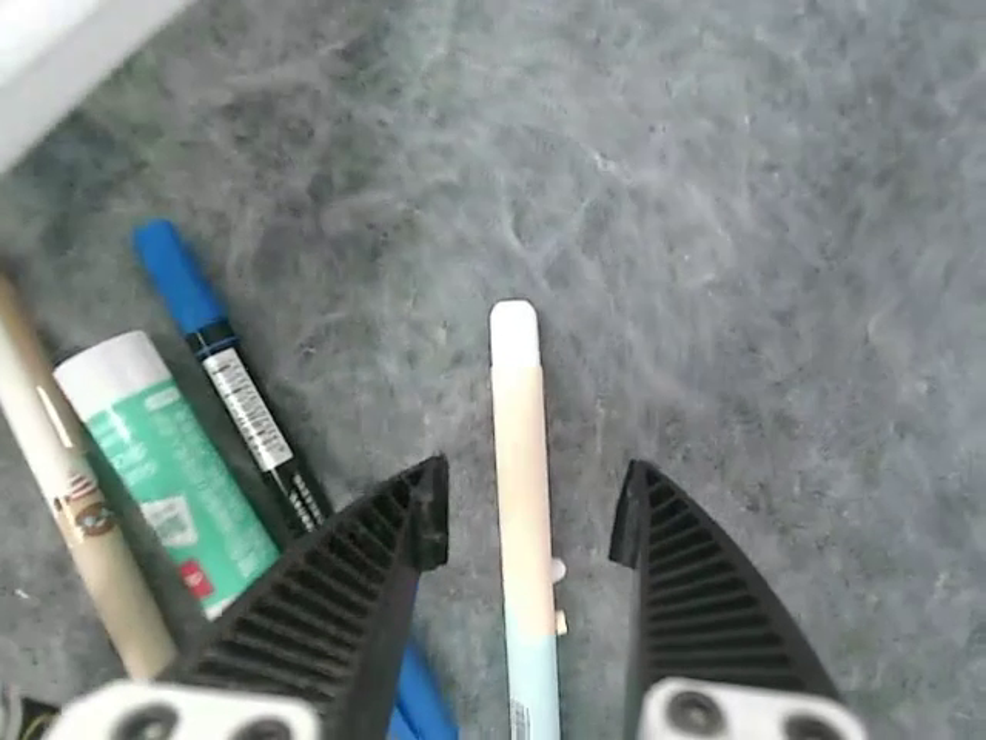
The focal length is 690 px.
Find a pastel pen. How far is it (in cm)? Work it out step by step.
Position in the image: (519, 449)
Endpoints: (498, 521), (550, 518)
Size in the image = sqrt((550 - 498)**2 + (521 - 518)**2) = 52 px
True size ~ 1.3 cm
Distance from the camera = focal length * true size / size in the image = 690 * 1.3 / 52 = 17.2 cm
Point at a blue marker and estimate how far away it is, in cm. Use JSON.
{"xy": [216, 370], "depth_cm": 15.9}
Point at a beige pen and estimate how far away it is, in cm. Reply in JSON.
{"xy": [68, 507], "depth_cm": 15.8}
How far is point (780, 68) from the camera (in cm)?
17.5
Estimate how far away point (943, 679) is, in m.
0.19
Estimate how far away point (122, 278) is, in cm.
16.3
